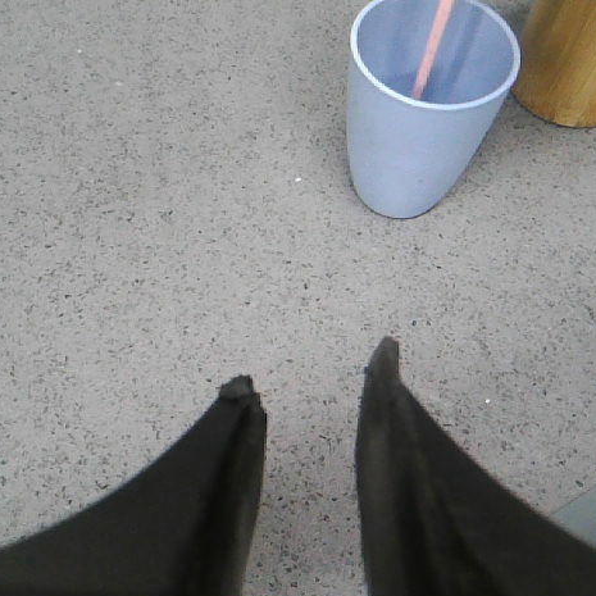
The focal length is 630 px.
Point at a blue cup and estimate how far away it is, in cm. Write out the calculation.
Pixel: (413, 148)
Edges: (347, 108), (499, 108)
Size in pixels = 499 - 347 = 152 px
Real size: about 7.1 cm
Distance = focal length * real size / size in pixels = 630 * 7.1 / 152 = 29.4 cm
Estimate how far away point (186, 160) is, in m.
0.384
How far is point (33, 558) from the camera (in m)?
0.062
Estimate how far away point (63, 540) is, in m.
0.066
